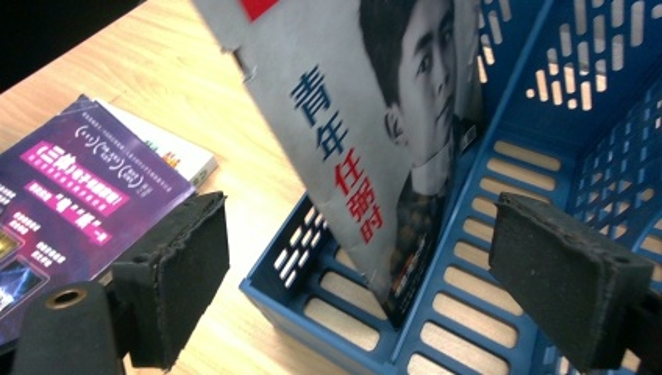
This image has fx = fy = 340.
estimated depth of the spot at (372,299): 25.5 centimetres
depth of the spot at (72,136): 32.6 centimetres
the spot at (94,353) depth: 4.7 centimetres
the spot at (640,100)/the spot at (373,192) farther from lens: the spot at (640,100)
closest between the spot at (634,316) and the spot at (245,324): the spot at (634,316)
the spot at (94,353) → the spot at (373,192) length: 13.4 centimetres
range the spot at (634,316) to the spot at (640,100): 24.3 centimetres
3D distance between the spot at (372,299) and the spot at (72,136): 31.9 centimetres
